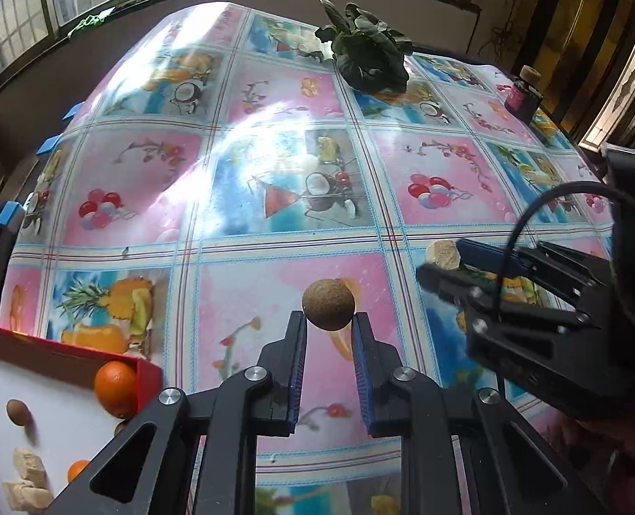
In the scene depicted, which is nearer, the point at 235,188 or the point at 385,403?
the point at 385,403

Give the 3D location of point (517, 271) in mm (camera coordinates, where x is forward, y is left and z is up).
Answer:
(151, -130, -9)

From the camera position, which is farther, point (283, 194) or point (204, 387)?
point (283, 194)

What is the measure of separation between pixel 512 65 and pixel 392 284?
1581 millimetres

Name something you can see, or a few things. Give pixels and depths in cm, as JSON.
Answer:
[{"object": "small brown round fruit", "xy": [328, 305], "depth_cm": 11.7}, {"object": "tablecloth", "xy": [285, 176], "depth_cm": 22.8}]

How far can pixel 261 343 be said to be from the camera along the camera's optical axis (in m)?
0.16

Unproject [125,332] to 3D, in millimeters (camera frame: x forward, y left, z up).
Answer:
(158, 134, -52)

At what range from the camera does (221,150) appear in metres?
0.24

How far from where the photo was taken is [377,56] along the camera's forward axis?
0.969 feet

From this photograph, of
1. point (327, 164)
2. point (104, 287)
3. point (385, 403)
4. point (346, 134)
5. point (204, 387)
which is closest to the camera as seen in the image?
point (385, 403)

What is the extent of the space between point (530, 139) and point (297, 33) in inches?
15.99

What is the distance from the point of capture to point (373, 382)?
0.08m

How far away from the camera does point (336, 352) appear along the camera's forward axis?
162 mm

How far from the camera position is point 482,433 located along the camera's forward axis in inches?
2.04

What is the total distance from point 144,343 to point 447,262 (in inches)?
8.36

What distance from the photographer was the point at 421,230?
0.682ft

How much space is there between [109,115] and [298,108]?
21.5cm

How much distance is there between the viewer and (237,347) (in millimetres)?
161
